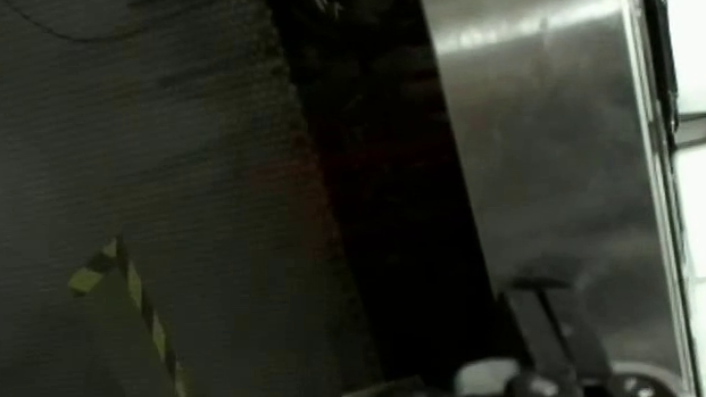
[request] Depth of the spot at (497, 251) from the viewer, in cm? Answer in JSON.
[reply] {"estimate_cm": 17.2}
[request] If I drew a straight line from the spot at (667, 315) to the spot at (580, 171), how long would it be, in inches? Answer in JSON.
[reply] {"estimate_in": 1.4}
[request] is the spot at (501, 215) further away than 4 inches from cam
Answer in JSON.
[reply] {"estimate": true}
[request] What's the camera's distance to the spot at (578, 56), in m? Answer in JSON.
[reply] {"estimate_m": 0.157}
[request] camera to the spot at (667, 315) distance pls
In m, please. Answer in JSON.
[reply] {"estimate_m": 0.164}
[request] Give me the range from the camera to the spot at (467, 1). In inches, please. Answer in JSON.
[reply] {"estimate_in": 6.3}
